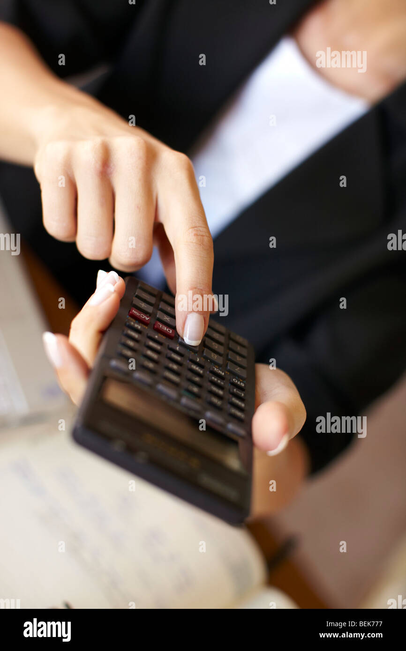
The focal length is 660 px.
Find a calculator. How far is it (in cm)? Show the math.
Location: (173, 405)
Edges: (125, 280), (235, 522)
Span in the image = √((235 - 125)² + (522 - 280)²) = 266 px
Physical span ≈ 13.0 cm
Distance = focal length × physical span / span in the image = 660 × 13.0 / 266 = 32.3 cm
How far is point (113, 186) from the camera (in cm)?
35.2
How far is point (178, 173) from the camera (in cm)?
35.6
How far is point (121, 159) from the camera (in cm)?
35.2
